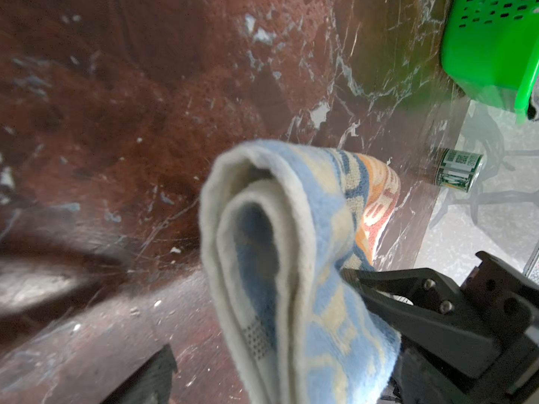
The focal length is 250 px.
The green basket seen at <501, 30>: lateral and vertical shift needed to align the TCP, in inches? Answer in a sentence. Aiming the tool tip at the green basket seen at <501, 30> without moving forward requires 8.5 inches to the right and 5.2 inches up.
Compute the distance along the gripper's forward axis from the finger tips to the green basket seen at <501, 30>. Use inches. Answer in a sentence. Along where the gripper points, the separation between its tips and the green basket seen at <501, 30> is 9.4 inches.
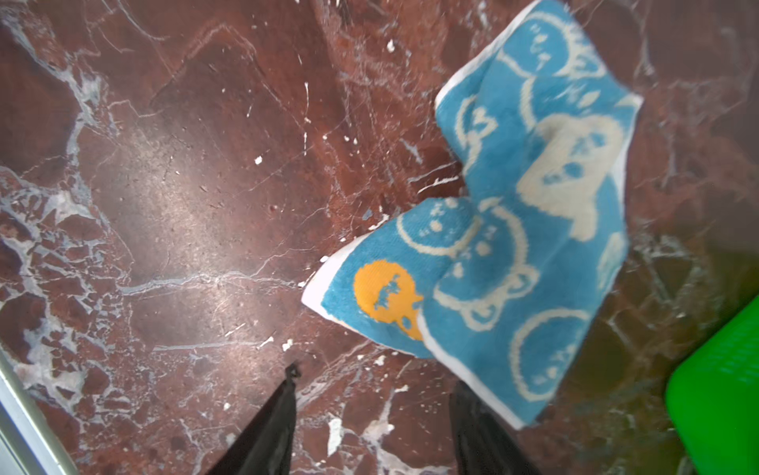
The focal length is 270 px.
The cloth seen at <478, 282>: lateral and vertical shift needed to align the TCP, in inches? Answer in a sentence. Aiming the tool tip at the cloth seen at <478, 282> without moving forward requires 2.0 inches to the right and 0.6 inches up.
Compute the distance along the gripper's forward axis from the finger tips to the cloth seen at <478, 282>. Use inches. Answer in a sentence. Along where the gripper points, the separation between its tips and the cloth seen at <478, 282> is 1.6 inches.
